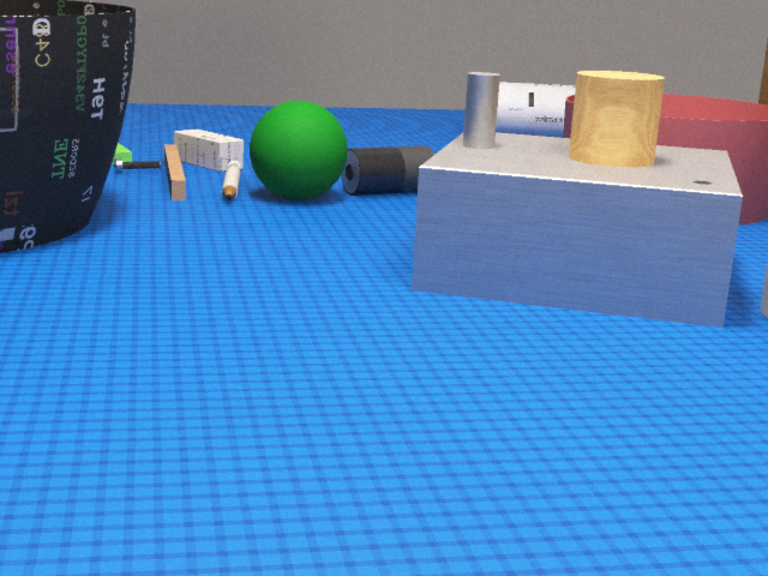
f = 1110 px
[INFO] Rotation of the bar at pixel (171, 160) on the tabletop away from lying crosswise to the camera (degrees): 77
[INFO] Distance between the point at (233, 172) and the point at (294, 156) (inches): 3
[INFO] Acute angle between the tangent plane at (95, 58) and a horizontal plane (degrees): 84
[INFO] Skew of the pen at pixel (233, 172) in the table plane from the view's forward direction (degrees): 6
